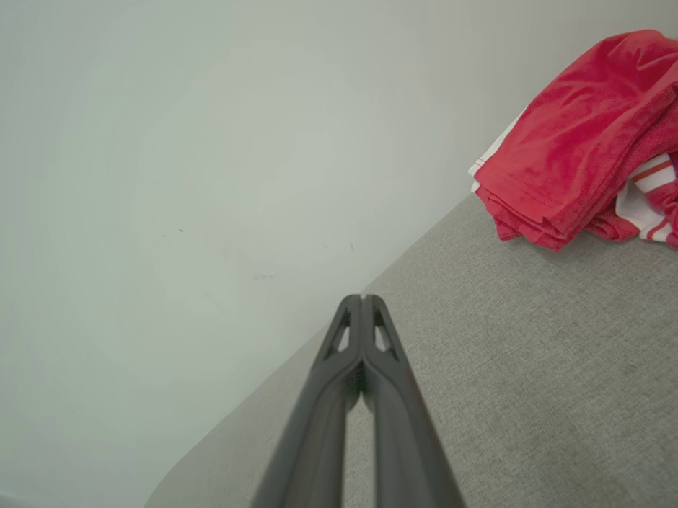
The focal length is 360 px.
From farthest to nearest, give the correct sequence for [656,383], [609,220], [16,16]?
[16,16] → [609,220] → [656,383]

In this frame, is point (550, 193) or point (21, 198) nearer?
point (550, 193)

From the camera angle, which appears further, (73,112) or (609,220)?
(73,112)

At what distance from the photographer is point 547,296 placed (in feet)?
0.725

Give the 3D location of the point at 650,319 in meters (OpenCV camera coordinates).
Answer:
(0.154, 0.033, 0.162)

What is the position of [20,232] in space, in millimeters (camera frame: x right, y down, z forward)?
(-419, -28, 489)

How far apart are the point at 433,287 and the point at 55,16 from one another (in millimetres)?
507

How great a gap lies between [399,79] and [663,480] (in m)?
0.453

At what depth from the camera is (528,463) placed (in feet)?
0.547

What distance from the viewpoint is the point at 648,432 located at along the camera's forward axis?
0.136 meters

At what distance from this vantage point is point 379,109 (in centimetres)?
45.8

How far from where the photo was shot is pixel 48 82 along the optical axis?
425 millimetres

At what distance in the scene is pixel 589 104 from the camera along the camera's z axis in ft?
0.720

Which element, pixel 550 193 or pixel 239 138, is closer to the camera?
pixel 550 193

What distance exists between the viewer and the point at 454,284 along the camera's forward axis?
1.013 feet

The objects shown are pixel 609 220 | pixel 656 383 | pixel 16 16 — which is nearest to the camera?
pixel 656 383

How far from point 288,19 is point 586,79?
1.063ft

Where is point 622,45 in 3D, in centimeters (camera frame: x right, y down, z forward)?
(18.7, -13.8, 21.7)

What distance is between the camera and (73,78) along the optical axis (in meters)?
0.422

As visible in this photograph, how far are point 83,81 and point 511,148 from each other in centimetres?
46.9

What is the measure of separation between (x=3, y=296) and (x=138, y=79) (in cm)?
37.4

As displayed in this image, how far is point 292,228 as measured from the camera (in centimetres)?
49.6

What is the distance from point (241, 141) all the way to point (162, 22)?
0.149 metres
